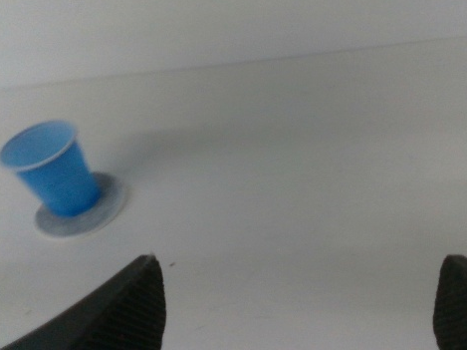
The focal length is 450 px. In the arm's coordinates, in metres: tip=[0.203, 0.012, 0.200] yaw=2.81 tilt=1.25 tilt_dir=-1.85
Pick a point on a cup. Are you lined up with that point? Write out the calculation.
Cup: pixel (42, 155)
Spot straight below the gripper: below the image
Error right in the image ≈ -0.243 m
Error up in the image ≈ 0.262 m
Image right, in the arm's axes = (cos(yaw), sin(yaw)) = (cos(2.81), sin(2.81)) = (-0.946, 0.326)
Image up, in the arm's axes = (-sin(yaw), cos(yaw)) = (-0.326, -0.946)
Move = error right × image right + error up × image up = -0.243 × (-0.946, 0.326) + 0.262 × (-0.326, -0.946) = (0.144, -0.327) m
Goal = tip + move = (0.203, 0.012) + (0.144, -0.327) = (0.347, -0.315) m
Length of the move = √(0.144² + (-0.327)²) = 0.357 m
Lined up (within 0.02 m)? 0.357 ≥ 0.02, so no
